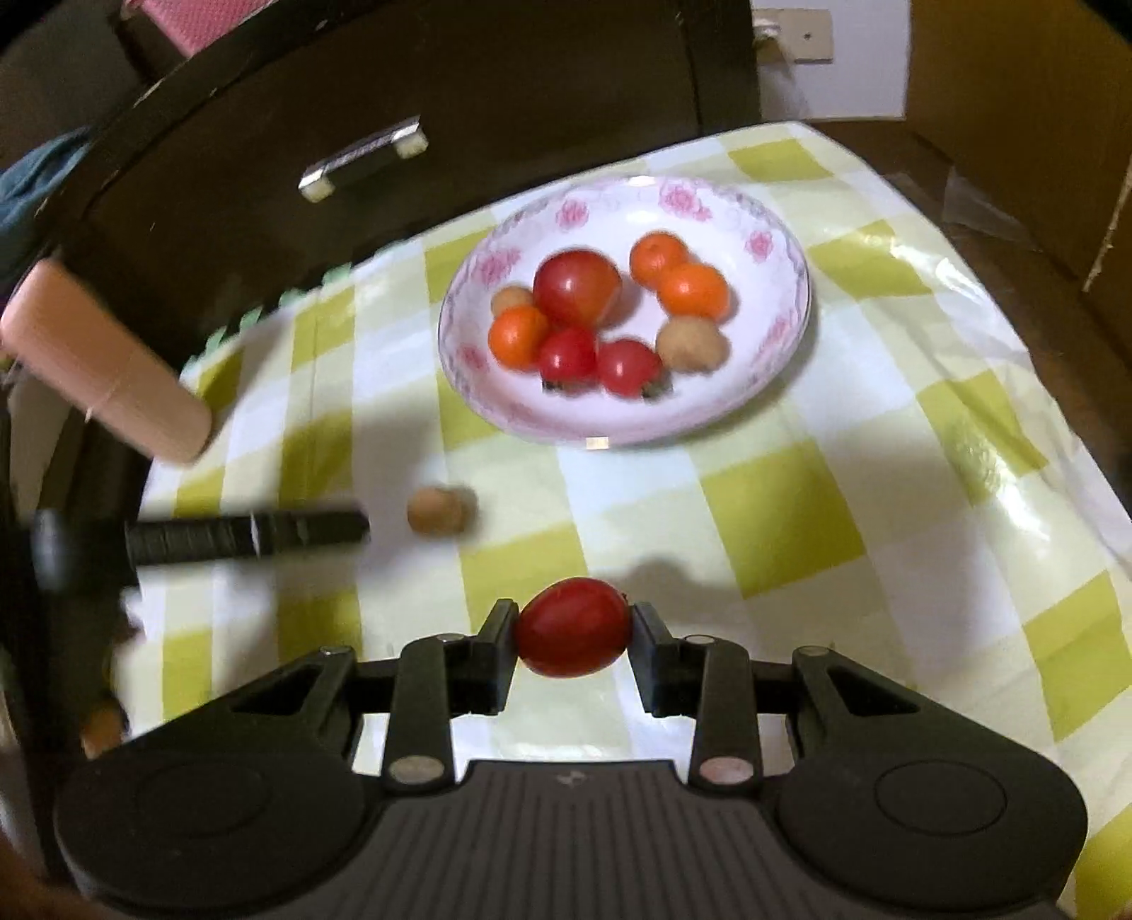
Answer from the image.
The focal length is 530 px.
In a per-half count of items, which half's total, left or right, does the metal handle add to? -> Left.
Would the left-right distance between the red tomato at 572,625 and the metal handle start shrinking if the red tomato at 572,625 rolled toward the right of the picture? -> No.
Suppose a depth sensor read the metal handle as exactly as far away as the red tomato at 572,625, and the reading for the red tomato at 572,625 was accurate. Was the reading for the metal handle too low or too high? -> Too low.
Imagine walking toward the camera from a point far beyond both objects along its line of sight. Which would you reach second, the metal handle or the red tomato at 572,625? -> The red tomato.
